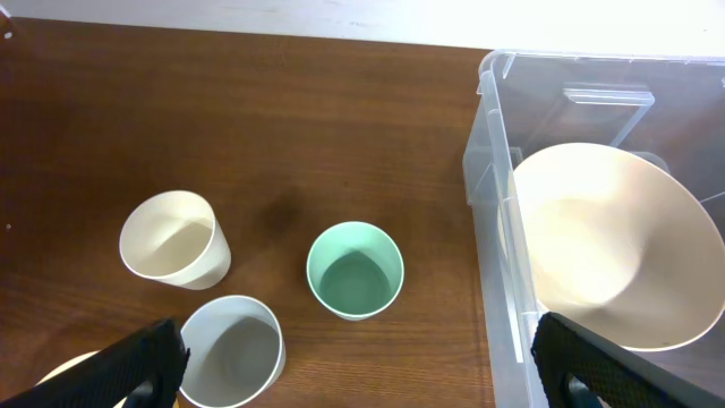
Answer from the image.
[request] gripper-frame offset to the white cup seen at [230, 349]?
[reply] left by 122 mm; down by 196 mm; forward by 173 mm
[request] How far do I need to slide sideways to line up with the cream cup seen at [173, 239]?
[reply] left by 176 mm
[request] how far left or right do the fingers have to go to be in line with the green cup seen at [355, 271]
[reply] left by 7 mm
